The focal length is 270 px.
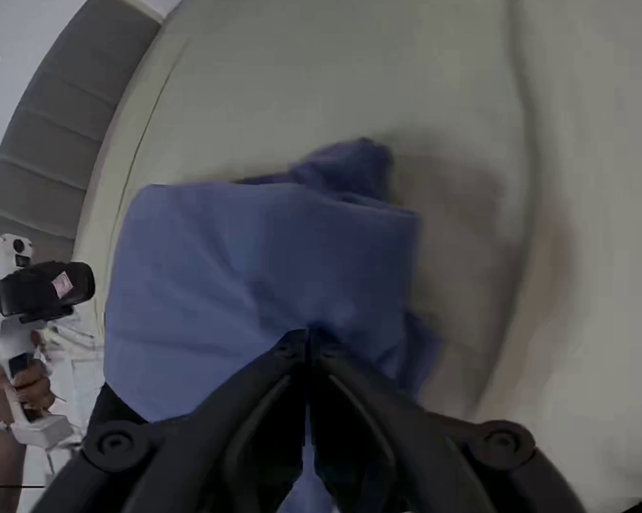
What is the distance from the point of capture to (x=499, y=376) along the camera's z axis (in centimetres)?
8.5

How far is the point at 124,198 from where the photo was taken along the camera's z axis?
0.327 meters

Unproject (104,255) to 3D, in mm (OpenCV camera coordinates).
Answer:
(-343, 10, 346)

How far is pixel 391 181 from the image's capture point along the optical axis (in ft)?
0.395

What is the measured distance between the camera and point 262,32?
207mm

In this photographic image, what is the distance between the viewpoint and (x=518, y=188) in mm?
89

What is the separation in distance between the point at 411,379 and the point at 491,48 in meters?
0.164

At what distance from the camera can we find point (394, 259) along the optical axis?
0.353 feet

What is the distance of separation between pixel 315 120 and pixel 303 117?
0.42 inches

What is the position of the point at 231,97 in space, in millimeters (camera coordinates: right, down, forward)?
(-80, -141, 208)

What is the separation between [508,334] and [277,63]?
0.765 ft

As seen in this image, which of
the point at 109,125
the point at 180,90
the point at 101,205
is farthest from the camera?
the point at 109,125

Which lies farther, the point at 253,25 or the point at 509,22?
the point at 253,25

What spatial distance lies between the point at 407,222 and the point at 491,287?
0.042 m

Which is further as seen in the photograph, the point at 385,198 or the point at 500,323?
the point at 385,198

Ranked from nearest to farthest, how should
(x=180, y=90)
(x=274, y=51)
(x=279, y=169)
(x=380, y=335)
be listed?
(x=380, y=335) → (x=279, y=169) → (x=274, y=51) → (x=180, y=90)

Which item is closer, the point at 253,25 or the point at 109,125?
the point at 253,25

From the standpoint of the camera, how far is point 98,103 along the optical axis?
1.997 ft

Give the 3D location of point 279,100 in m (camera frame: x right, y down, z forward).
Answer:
(-0.029, -0.110, 0.171)

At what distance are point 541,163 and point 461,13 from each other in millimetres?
109

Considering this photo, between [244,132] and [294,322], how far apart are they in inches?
5.75

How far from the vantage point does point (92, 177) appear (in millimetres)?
595

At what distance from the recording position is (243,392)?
0.232 ft
